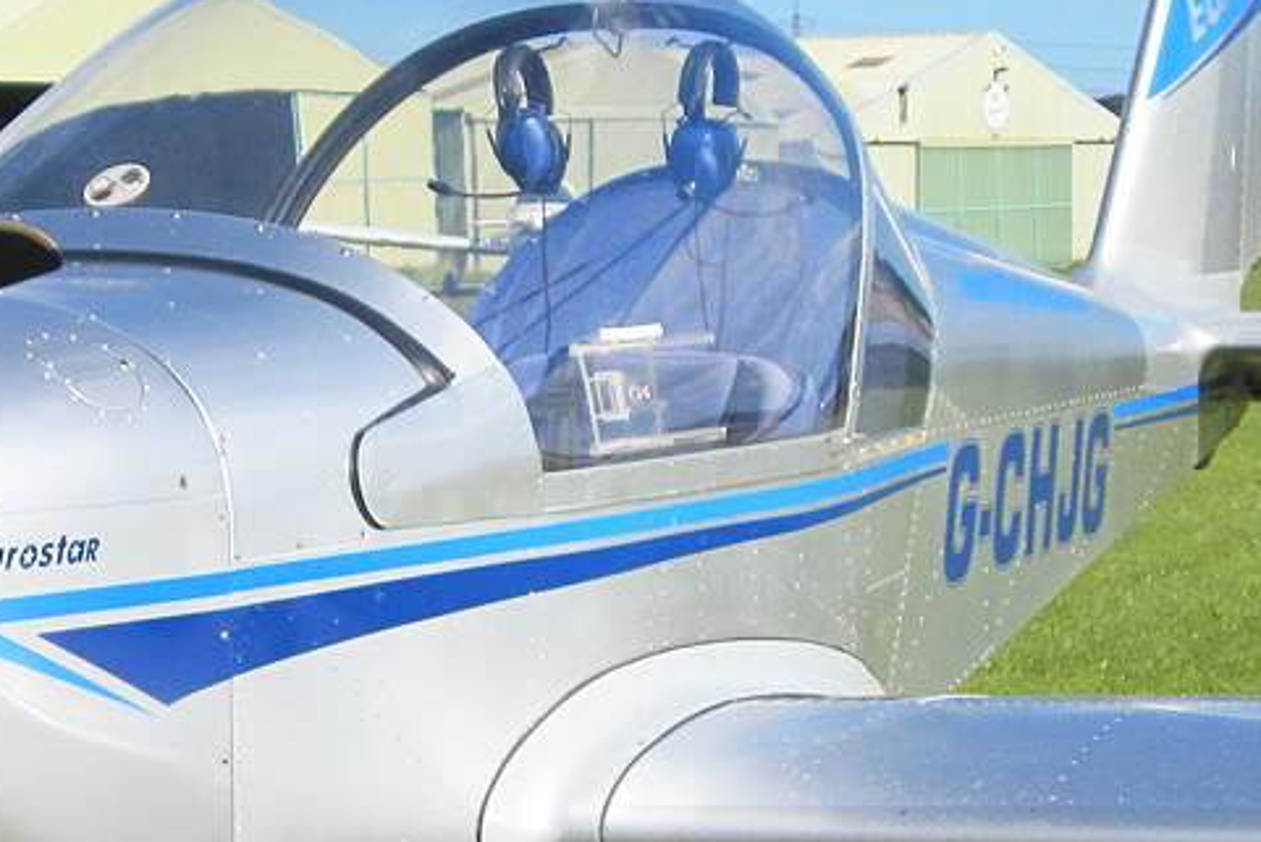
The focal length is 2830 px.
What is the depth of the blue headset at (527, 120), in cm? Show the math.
Edge pixels: (503, 47), (547, 198)
Physical size ≈ 27.2 cm
Size in pixels = √((547 − 503)² + (198 − 47)²) = 157 px
Distance = focal length × physical size / size in pixels = 2830 × 27.2 / 157 = 490.3 cm
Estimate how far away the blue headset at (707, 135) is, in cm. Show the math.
Edge pixels: (706, 41), (706, 200)
Physical size ≈ 29.2 cm
Size in pixels = 200 − 41 = 159 px
Distance = focal length × physical size / size in pixels = 2830 × 29.2 / 159 = 519.7 cm
